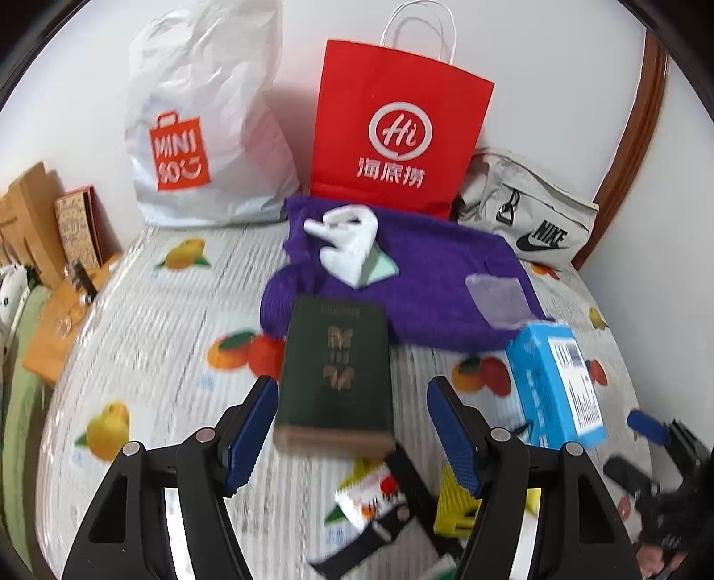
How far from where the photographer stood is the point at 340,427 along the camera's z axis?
160mm

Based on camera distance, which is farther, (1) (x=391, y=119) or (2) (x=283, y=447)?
(1) (x=391, y=119)

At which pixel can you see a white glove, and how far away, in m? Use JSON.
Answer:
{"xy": [353, 243], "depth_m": 0.314}

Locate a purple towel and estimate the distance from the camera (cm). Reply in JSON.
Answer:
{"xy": [437, 263], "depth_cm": 37.6}

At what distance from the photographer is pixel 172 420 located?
0.19 meters

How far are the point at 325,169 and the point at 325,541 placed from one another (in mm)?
430

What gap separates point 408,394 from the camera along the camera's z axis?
249 mm

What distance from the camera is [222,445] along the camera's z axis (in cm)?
6.3

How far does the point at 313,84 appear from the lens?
331 mm

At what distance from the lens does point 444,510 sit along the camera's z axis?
0.15m

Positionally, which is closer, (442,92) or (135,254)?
(442,92)

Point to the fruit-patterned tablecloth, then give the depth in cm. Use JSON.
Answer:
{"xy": [147, 339], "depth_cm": 22.7}

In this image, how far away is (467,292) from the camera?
349mm

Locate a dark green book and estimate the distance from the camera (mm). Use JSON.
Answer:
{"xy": [336, 373], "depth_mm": 182}

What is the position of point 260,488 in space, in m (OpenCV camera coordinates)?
(-0.071, 0.139, 0.172)

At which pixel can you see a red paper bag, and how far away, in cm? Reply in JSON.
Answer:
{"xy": [397, 130], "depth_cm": 30.4}

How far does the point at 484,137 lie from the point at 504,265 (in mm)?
265

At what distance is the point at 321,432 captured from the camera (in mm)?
156

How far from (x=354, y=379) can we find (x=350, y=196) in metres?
0.30

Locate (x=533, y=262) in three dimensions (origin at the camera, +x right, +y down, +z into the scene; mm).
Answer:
(367, -96, 461)

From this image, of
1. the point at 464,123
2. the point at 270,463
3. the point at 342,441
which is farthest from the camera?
the point at 464,123

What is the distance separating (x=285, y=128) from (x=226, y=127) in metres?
0.20
